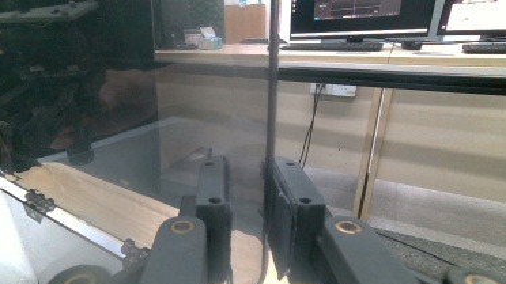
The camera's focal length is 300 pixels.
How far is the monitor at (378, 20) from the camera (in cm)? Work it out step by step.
Actual size: about 58.6 cm
Opposite edges: (291, 20), (430, 20)
Size in pixels = 430 - 291 = 139 px
Depth = focal length * actual size / size in pixels = 300 * 58.6 / 139 = 126.5 cm
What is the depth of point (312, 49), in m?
1.302
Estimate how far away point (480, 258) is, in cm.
115.5
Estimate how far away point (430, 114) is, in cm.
104.5
